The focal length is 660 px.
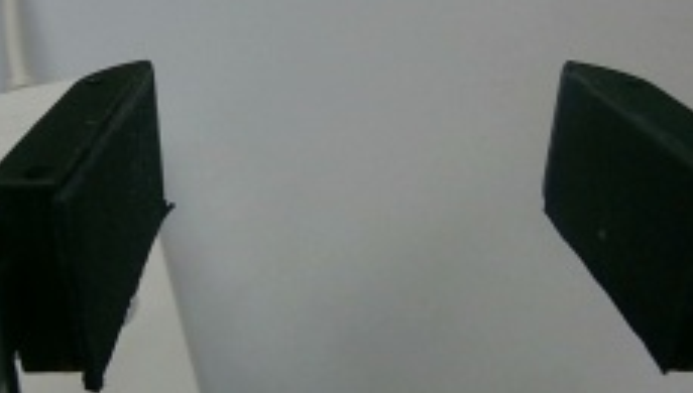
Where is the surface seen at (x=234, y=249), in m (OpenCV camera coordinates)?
(-0.037, 0.017, 0.218)

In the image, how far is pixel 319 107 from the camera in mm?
259

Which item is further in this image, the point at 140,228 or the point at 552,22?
the point at 552,22

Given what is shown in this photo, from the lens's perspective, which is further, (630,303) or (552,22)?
(552,22)

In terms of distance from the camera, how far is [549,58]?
28.2 cm

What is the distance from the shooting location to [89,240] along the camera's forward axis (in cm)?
7.8

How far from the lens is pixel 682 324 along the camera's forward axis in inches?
3.23

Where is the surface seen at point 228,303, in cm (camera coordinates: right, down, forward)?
(-3.7, 3.3, 20.5)

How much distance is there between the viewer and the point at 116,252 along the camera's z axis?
87mm

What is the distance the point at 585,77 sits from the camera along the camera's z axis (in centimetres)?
9.9

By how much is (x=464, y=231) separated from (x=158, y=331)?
0.11 m

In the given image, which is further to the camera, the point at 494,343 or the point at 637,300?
the point at 494,343

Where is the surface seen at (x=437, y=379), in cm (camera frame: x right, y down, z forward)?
(2.5, 5.1, 19.3)

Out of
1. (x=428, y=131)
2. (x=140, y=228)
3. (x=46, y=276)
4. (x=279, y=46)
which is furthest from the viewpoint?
(x=279, y=46)

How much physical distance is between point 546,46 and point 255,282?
0.549ft

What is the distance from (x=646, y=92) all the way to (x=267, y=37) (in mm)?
212

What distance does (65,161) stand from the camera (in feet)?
0.25

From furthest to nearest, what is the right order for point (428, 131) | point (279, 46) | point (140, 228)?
point (279, 46)
point (428, 131)
point (140, 228)

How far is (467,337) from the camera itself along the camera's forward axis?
7.93 inches

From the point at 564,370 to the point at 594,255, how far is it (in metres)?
0.11

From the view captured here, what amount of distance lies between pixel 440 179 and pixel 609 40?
0.12 meters

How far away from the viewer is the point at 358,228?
0.736ft

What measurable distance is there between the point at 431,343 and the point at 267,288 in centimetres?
5.2
